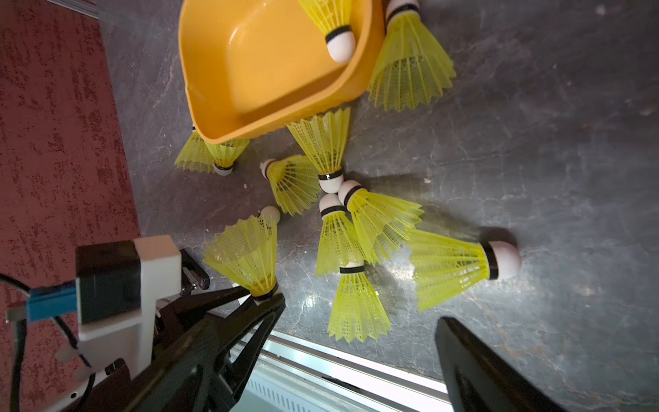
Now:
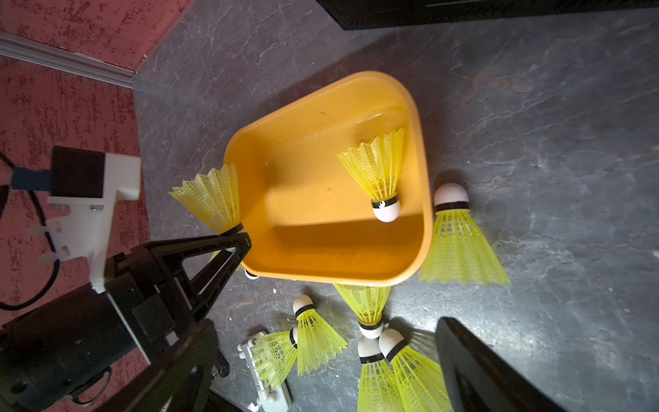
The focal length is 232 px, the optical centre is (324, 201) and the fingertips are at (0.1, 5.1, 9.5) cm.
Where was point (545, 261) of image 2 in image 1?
[494, 58]
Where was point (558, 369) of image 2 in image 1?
[504, 171]
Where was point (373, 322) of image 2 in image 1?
[331, 171]
